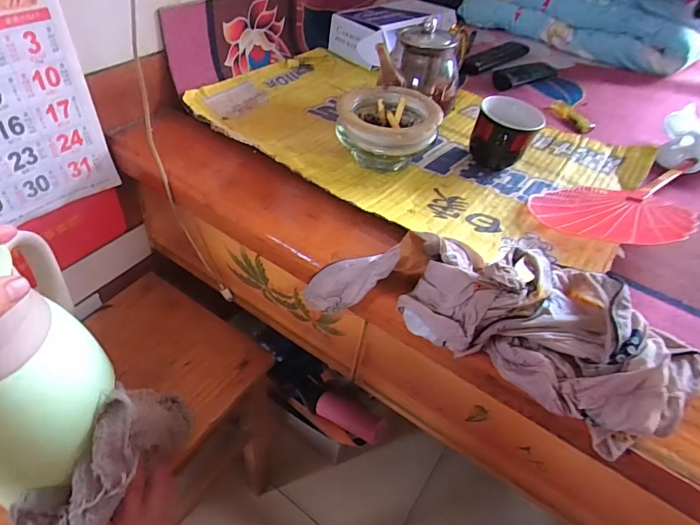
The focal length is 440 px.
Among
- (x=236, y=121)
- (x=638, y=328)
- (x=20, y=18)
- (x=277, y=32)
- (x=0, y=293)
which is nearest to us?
(x=0, y=293)

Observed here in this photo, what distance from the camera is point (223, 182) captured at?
44.6cm

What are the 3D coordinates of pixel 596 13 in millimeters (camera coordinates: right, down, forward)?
(443, -450, 833)

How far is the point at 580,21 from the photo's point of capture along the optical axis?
85.0 centimetres

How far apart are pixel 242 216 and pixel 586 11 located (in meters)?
0.795

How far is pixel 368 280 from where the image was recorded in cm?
34.3

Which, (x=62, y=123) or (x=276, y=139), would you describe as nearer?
(x=62, y=123)

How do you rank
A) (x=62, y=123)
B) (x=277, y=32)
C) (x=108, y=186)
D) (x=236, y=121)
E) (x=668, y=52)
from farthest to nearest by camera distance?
(x=668, y=52) → (x=277, y=32) → (x=236, y=121) → (x=108, y=186) → (x=62, y=123)

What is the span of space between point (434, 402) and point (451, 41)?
0.421 metres

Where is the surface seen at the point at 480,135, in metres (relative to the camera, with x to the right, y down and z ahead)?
(0.146, -0.143, 0.510)

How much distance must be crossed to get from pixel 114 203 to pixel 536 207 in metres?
0.494

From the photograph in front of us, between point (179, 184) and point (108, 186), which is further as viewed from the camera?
point (108, 186)

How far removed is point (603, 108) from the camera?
2.415ft

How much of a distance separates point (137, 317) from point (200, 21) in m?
0.390

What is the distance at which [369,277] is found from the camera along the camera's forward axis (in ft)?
1.128

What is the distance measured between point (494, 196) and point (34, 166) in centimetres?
48.3

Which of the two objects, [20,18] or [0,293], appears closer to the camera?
[0,293]

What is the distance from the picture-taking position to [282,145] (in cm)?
51.0

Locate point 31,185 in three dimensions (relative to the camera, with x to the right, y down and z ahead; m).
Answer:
(-0.326, -0.078, 0.426)

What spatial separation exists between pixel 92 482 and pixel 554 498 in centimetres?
39.7

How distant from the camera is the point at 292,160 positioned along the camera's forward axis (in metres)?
0.476

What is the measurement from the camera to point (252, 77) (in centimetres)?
61.1

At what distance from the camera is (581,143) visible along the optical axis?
600 mm
